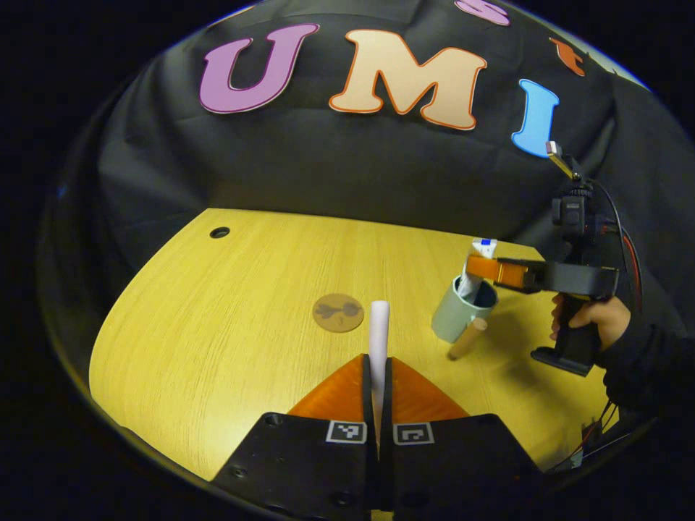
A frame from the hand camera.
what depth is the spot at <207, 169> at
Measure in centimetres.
52.7
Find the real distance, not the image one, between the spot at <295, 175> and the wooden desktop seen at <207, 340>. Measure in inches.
19.0
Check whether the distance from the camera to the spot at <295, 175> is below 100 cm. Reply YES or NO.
YES
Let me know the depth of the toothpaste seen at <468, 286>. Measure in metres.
0.306
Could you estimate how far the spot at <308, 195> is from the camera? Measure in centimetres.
61.5
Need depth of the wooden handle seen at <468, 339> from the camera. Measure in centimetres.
27.6
